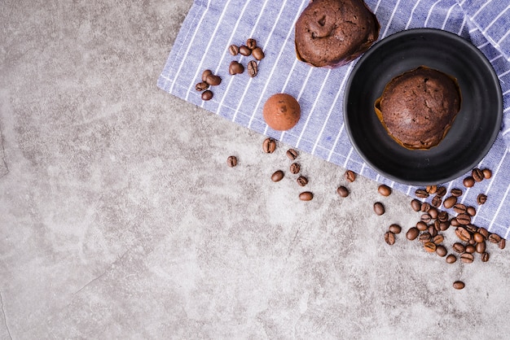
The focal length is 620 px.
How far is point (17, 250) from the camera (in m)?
0.677
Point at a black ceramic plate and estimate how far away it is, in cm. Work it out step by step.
Pixel: (464, 124)
Opposite edges: (344, 110), (502, 102)
Apparent size = sqrt((502 - 344)^2 + (110 - 102)^2) = 158 px
True size: about 14.6 cm
Distance = focal length * true size / apparent size = 620 * 14.6 / 158 = 57.3 cm
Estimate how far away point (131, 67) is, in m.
0.653
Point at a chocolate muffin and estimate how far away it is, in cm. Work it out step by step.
Pixel: (419, 107)
Opposite edges: (389, 133), (454, 78)
Apparent size = sqrt((454 - 389)^2 + (133 - 78)^2) = 85 px
True size: about 7.5 cm
Distance = focal length * true size / apparent size = 620 * 7.5 / 85 = 54.7 cm
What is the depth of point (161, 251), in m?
0.662
